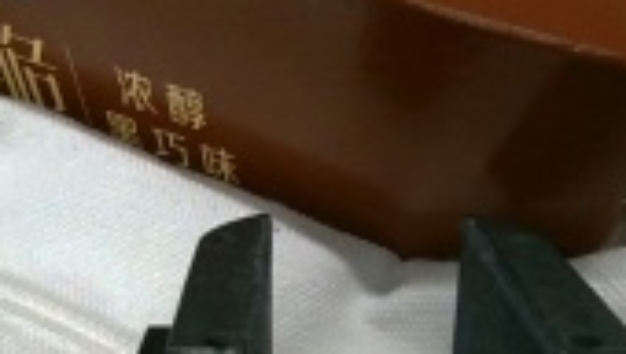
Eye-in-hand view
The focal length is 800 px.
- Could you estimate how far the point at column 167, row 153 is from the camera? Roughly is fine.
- 12 cm.
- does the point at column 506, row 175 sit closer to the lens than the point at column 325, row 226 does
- Yes.
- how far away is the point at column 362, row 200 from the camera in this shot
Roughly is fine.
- 11 cm.
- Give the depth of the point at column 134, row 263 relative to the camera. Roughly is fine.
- 10 cm.
